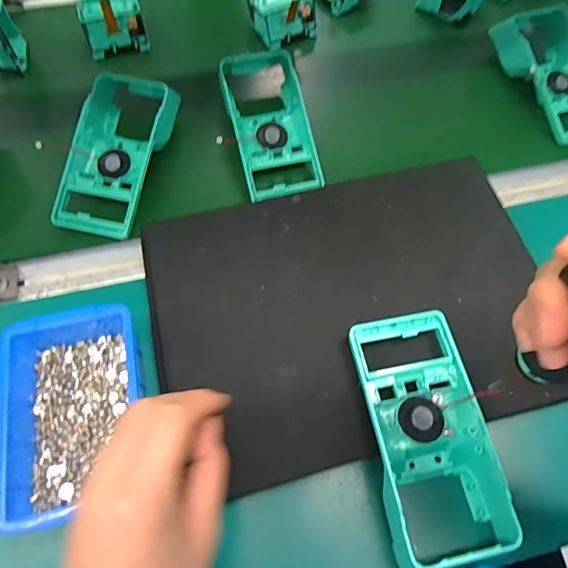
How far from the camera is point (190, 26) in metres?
0.850

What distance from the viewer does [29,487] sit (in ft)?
1.034

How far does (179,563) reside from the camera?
21.6 cm

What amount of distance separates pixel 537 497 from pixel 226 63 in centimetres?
50.5

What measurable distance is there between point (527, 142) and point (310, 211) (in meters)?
0.305

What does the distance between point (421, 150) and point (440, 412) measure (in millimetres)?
349

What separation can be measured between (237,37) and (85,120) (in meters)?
0.542

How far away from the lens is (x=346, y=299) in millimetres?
386

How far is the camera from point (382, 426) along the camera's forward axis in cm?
33.4

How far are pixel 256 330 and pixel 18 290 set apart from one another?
0.760 ft

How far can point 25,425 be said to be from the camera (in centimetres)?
33.3

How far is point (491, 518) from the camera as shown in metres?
0.331

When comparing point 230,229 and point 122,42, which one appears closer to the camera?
point 230,229

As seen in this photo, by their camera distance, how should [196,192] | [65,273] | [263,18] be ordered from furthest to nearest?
[263,18] > [196,192] > [65,273]

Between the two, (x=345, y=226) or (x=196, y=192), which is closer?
(x=345, y=226)

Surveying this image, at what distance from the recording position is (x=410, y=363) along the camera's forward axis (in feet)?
1.137

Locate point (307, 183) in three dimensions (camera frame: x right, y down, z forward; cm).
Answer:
(2.5, -10.6, 46.2)

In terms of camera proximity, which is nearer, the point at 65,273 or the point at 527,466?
the point at 527,466

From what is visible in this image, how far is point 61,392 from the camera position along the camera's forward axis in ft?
1.174

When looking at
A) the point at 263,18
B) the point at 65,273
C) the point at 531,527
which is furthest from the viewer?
the point at 263,18

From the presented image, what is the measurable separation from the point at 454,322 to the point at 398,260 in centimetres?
7.3

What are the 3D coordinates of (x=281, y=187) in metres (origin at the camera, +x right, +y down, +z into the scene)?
(-0.002, -0.101, 0.457)

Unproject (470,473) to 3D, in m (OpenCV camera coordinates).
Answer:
(0.148, 0.150, 0.345)
